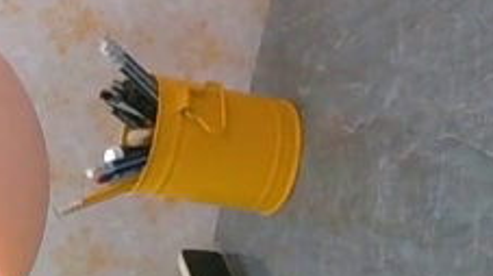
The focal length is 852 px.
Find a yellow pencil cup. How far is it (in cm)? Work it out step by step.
Location: (218, 142)
Edges: (152, 133), (299, 163)
Size in pixels = √((299 − 152)² + (163 − 133)²) = 150 px
Physical size ≈ 11.5 cm
Depth = focal length × physical size / size in pixels = 852 × 11.5 / 150 = 65.3 cm
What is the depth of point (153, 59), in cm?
80.6
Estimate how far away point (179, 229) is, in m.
0.826
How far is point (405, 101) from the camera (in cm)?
53.2
